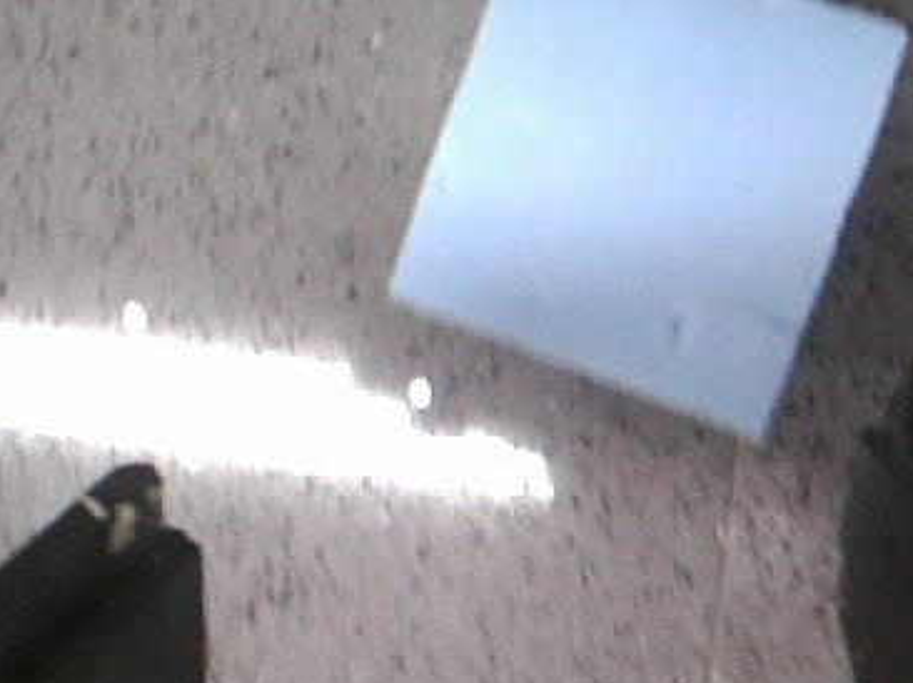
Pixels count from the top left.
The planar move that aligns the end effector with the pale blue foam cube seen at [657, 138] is 21 mm right and 17 mm up.
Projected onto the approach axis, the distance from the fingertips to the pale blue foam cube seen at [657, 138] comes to 74 mm.
